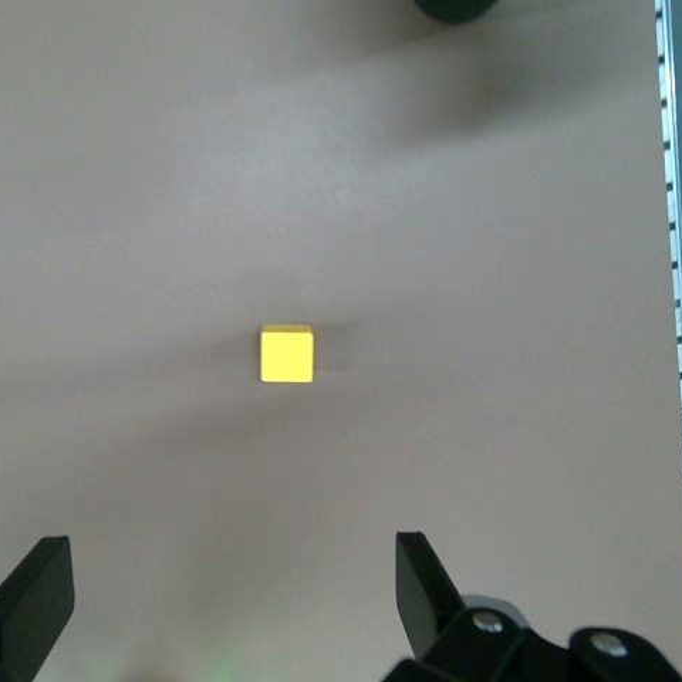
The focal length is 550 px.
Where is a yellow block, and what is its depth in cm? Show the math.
Pixel: (287, 344)
Edges: (287, 326), (287, 381)
Apparent size = 381 - 326 = 55 px
True size ≈ 5.4 cm
Distance = focal length * true size / apparent size = 550 * 5.4 / 55 = 54.0 cm
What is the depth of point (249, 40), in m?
0.53
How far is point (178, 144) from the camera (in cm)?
54.6
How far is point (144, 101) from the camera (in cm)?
53.8
